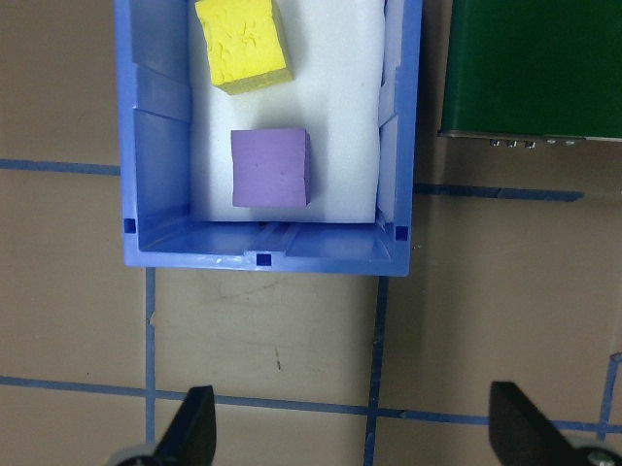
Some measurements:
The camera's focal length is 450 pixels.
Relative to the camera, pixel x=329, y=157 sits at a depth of 402 millimeters.
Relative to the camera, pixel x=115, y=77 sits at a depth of 437 millimeters.
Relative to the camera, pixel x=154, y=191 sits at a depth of 342 millimeters.
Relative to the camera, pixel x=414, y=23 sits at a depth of 289 millimeters.
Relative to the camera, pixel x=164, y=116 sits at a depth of 349 millimeters.
